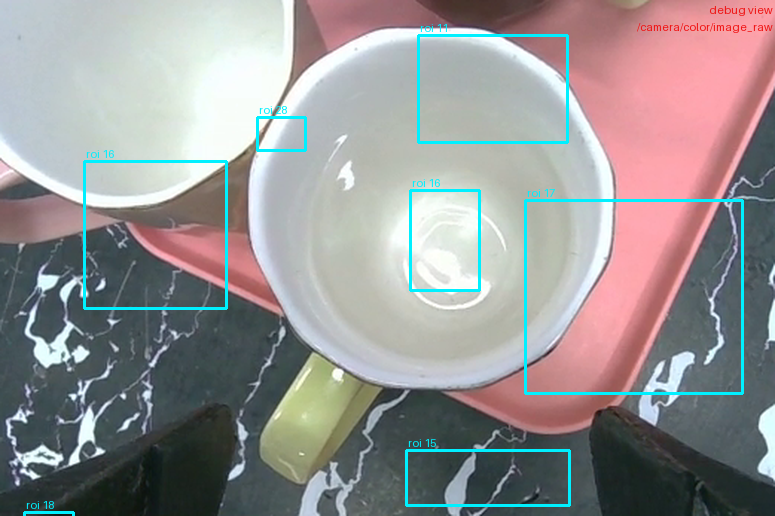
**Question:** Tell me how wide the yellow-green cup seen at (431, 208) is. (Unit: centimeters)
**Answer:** Looks like 7.9 centimetres.

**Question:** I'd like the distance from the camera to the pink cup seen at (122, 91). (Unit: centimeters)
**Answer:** Around 16.5 centimetres.

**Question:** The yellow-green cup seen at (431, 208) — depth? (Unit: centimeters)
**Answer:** Its depth is about 15.9 centimetres.

